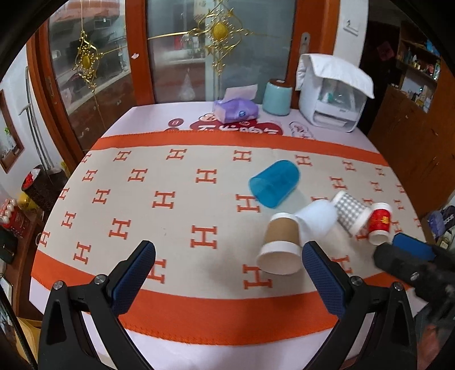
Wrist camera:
[request] To grasp the blue plastic cup, what opening width is needed in cm?
[reply] about 7.0 centimeters
[request] Which is nearer in depth, the white appliance near <335, 89> or the blue plastic cup?
[reply] the blue plastic cup
[request] How much is the distance from the white appliance near <335, 89> to the blue plastic cup near <270, 186> in cm?
[reply] about 53.2 centimeters
[request] The purple tissue pack — depth in cm?
[reply] about 53.6 centimeters
